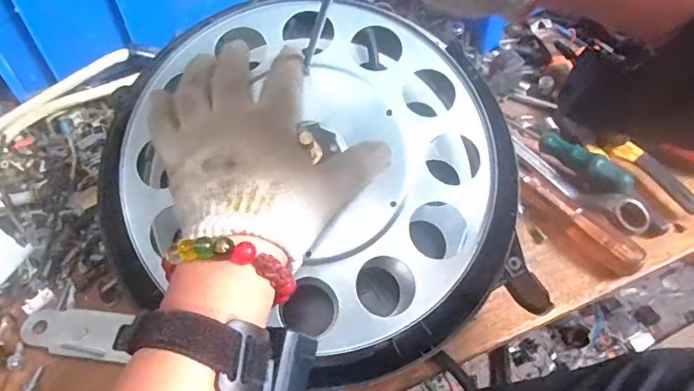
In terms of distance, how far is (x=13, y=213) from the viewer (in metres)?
0.46

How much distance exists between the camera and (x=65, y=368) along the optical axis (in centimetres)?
37.7

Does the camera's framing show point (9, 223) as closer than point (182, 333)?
No

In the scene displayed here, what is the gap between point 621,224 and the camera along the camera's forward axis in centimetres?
43.4

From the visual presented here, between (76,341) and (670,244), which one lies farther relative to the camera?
(670,244)

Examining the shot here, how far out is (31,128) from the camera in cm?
52.5

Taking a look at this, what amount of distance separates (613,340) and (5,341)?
1182 mm

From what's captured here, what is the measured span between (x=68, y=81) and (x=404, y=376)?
0.47 m

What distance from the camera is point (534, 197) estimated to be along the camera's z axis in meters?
0.46

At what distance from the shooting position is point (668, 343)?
116.8 cm

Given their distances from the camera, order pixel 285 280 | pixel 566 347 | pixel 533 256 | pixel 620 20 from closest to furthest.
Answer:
pixel 620 20, pixel 285 280, pixel 533 256, pixel 566 347

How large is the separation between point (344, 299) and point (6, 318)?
285 millimetres

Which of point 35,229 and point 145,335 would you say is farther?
point 35,229

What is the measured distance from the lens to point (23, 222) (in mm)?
459

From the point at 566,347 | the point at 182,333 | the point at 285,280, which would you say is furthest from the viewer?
the point at 566,347

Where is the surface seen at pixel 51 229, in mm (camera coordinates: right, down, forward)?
(-274, 32, 449)

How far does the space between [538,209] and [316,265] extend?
0.783 feet

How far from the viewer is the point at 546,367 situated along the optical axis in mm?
1116

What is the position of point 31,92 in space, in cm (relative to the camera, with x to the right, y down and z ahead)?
(-35.7, -11.7, 54.9)

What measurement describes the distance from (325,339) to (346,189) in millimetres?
98

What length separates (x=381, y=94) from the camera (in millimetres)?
367

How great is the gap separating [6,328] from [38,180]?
0.503 ft

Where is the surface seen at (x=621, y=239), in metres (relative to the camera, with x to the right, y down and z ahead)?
(0.228, 0.037, 0.423)
